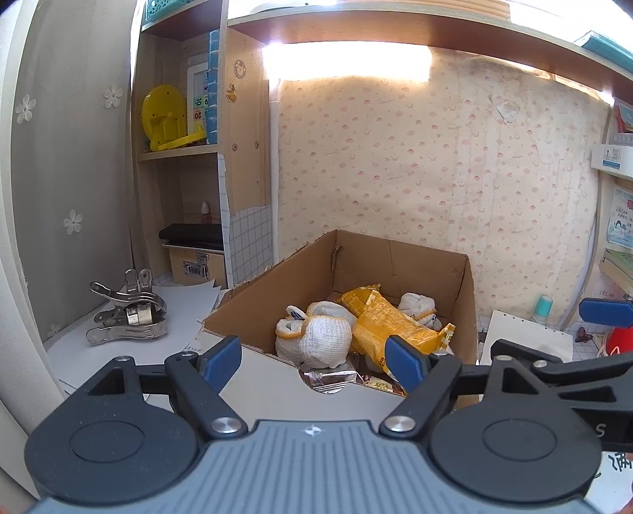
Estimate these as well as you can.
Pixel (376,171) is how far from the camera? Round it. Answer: 0.44 meters
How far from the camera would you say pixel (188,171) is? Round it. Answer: 0.54 meters
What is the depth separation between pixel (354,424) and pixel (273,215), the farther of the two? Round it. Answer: 0.48 meters
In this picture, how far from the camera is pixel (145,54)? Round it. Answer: 0.37 meters
